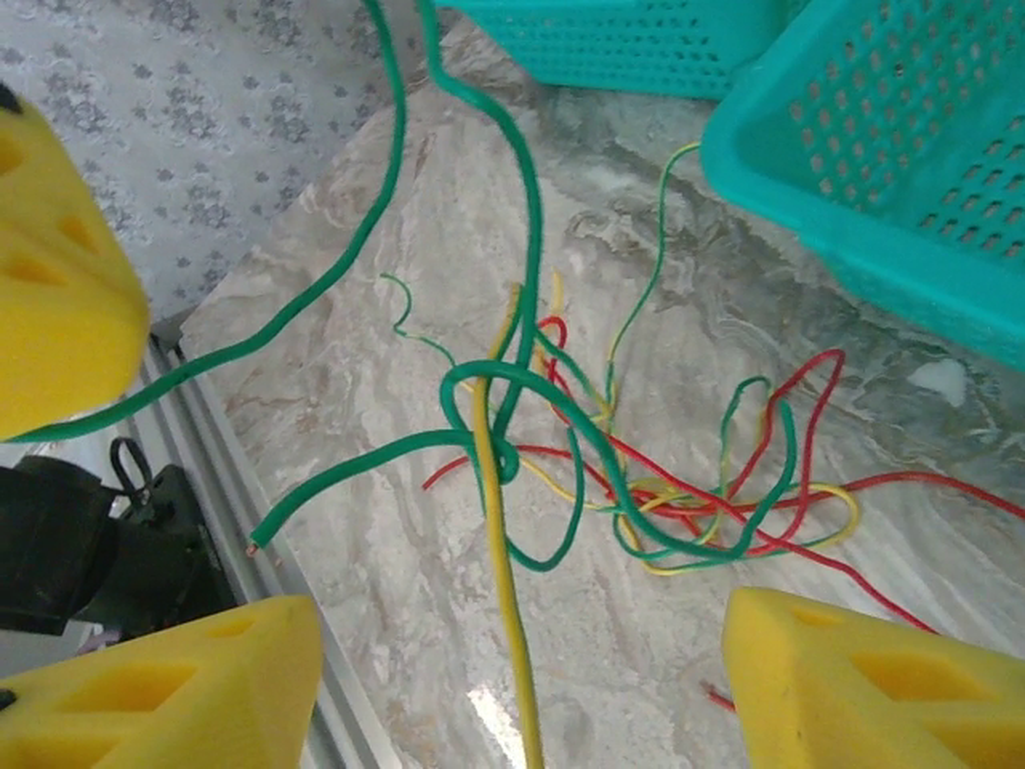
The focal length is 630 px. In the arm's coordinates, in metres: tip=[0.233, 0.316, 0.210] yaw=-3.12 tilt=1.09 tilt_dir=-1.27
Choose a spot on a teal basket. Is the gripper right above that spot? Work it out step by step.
Teal basket: at (873, 135)
Where the gripper would land: (757, 719)
Error right in the picture ≈ 0.107 m
Error up in the picture ≈ 0.214 m
Picture right, in the arm's axes = (cos(yaw), sin(yaw)) = (cos(-3.12), sin(-3.12)) = (-1.000, -0.022)
Picture up, in the arm's axes = (-sin(yaw), cos(yaw)) = (0.022, -1.000)
Move = error right × picture right + error up × picture up = 0.107 × (-1.000, -0.022) + 0.214 × (0.022, -1.000) = (-0.102, -0.216) m
Goal = tip + move = (0.233, 0.316) + (-0.102, -0.216) = (0.131, 0.100) m
Length of the move = √((-0.102)² + (-0.216)²) = 0.239 m
Lined up (within 0.02 m)? 0.239 ≥ 0.02, so no
